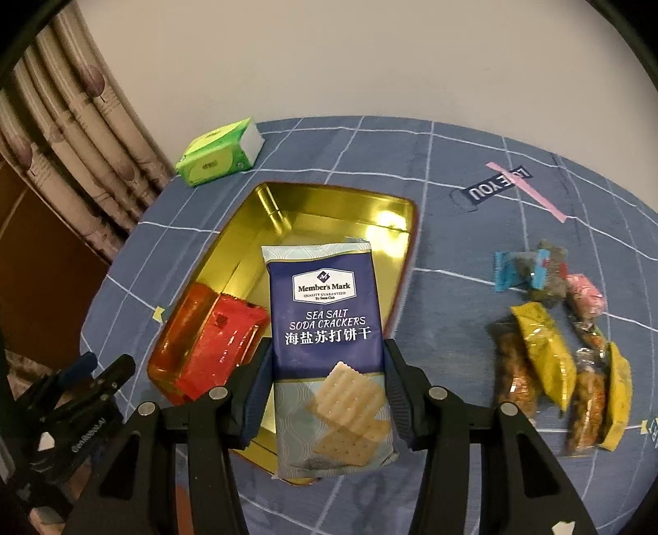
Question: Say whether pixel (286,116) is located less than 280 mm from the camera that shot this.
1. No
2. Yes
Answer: 1.

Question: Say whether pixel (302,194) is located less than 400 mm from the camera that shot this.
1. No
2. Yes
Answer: 2.

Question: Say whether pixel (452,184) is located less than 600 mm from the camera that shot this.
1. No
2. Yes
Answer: 2.

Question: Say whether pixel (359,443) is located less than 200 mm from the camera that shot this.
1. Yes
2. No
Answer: 1.

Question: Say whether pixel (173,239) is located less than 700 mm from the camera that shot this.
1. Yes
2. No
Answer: 1.

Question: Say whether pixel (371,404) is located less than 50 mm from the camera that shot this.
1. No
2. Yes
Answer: 1.

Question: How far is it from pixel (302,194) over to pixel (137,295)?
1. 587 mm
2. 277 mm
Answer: 2.

